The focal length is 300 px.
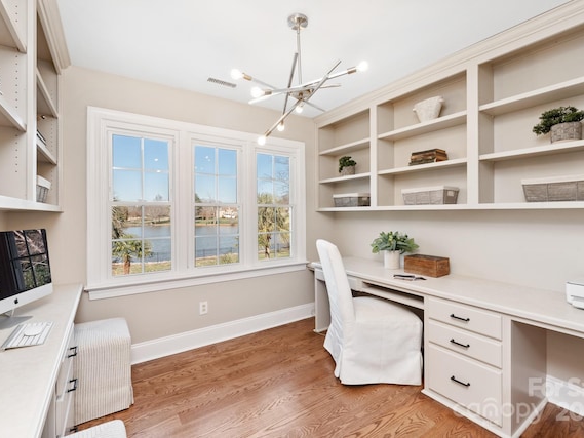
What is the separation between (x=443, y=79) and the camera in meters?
2.42

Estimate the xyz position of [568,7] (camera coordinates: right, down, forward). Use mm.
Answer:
(1638, -1253, 1679)

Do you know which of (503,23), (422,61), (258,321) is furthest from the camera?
(258,321)

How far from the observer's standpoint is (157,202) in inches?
111

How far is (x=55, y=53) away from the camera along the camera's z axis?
85.0 inches

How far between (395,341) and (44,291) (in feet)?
7.68

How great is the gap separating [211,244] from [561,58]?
3.20 meters

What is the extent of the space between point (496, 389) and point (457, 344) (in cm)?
30

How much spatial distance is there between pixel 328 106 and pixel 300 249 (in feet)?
5.69

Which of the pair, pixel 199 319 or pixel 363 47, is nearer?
pixel 363 47

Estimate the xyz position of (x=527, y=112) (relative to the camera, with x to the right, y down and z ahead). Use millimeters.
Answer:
(1718, -779, 2083)

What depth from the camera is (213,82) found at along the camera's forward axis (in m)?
2.74

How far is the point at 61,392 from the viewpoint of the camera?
1369 millimetres

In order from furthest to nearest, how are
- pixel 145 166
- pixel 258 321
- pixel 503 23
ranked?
1. pixel 258 321
2. pixel 145 166
3. pixel 503 23

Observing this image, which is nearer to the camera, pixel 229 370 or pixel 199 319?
pixel 229 370

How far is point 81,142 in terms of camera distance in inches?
98.3

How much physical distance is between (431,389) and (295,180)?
253 centimetres

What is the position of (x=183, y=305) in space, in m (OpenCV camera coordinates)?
(-1.04, 0.83, 2.91)

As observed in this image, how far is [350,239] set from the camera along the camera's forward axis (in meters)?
3.70

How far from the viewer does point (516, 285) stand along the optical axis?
2113 millimetres

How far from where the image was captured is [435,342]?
2.04 m

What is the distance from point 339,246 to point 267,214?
107 cm

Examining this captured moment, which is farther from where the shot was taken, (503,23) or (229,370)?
(229,370)
